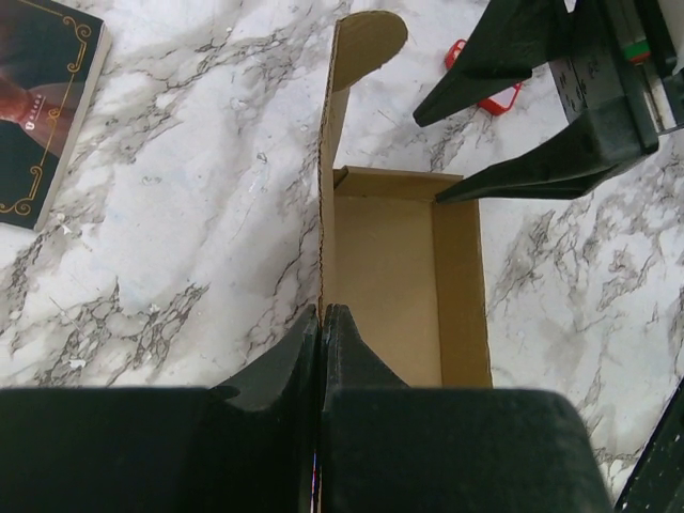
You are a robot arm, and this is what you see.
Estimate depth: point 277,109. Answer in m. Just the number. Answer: 0.321
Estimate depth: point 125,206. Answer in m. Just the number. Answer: 0.282
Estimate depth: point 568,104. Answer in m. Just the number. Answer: 0.216
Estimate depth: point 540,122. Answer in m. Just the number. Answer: 0.391
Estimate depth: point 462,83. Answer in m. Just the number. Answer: 0.223
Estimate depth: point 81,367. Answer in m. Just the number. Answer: 0.263
